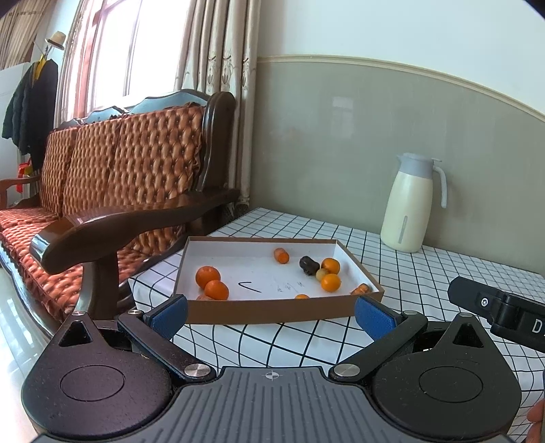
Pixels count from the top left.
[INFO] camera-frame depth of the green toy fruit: not visible
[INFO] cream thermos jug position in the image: (410, 204)
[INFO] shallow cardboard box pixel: (273, 308)
